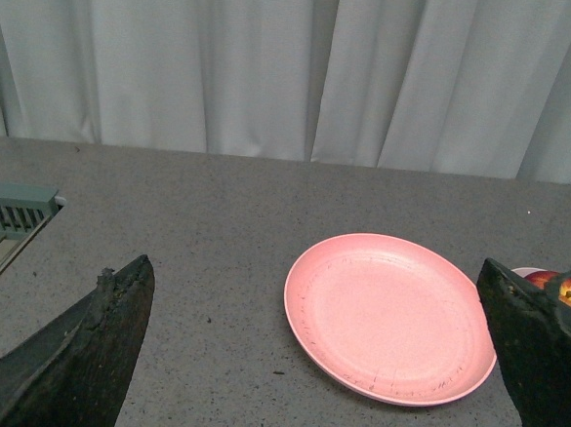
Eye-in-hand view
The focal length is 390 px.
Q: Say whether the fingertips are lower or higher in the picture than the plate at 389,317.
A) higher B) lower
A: A
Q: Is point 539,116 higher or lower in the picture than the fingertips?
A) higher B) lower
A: A
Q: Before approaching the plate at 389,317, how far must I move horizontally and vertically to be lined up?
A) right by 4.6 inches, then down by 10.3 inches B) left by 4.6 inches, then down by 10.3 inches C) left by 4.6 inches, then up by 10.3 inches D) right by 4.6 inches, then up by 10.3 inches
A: A
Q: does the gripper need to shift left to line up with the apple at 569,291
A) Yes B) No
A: B
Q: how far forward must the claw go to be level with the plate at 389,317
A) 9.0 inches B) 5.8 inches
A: A
